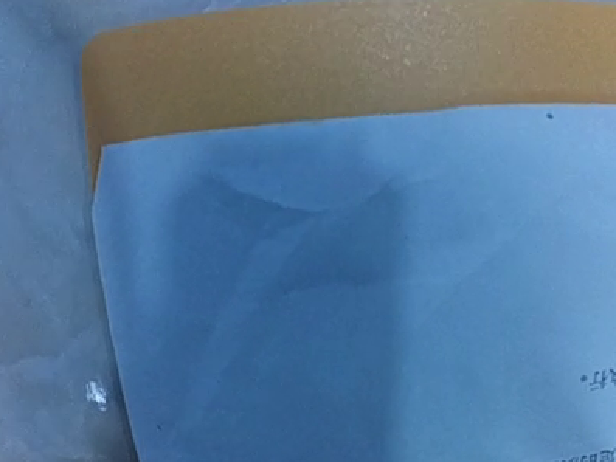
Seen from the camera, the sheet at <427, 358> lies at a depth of 9.0 centimetres.
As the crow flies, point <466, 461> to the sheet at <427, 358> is 2.2 centimetres.
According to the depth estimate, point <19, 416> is 9.5 centimetres from the camera.
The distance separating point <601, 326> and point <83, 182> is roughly 9.6 centimetres.
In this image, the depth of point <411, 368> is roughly 9.1 centimetres.
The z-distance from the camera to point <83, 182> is 9.1 centimetres.
